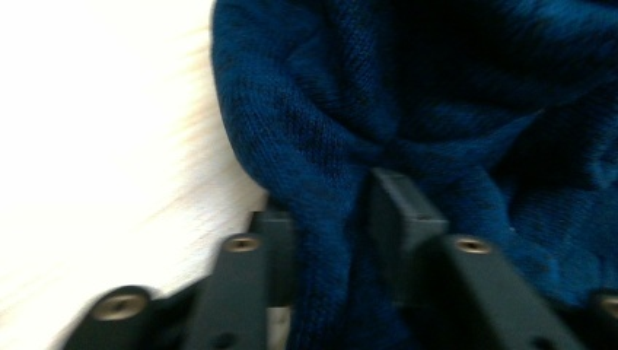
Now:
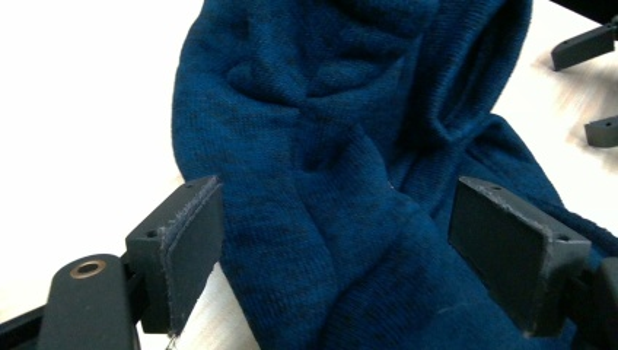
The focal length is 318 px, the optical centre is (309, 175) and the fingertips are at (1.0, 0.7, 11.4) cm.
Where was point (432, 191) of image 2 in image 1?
[557, 236]
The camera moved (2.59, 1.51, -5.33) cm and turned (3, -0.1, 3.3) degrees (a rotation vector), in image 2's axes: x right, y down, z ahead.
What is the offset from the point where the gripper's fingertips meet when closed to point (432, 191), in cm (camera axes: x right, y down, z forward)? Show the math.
In image 1: (557, 236)
Lens distortion: small
With the camera's turn undone = (557, 236) rotated by (-3, 0.1, -3.3) degrees = (564, 239)
Disparity in x = 564 - 432 = 132 px
Pixels from centre = 564 - 309 = 255 px
Depth = (focal length * move right - pixels from centre * move ahead) / disparity = (318 * 2.59 - 255 * (-5.33)) / 132 = (823.62 - (-1359.15)) / 132 = 2182.77 / 132 = 16.5 cm
Right of the camera = (x - centre x) * depth / focal length = (432 - 309) * 16.5 / 318 = 6.4 cm
Down from the camera = (y - centre y) * depth / focal length = (191 - 175) * 16.5 / 318 = 0.8 cm
Offset = (right, down, depth) - fingertips = (6.4, 0.8, 16.5) - (1.0, 0.7, 11.4) = (5.4, 0.1, 5.1) cm
Between the fingers? no
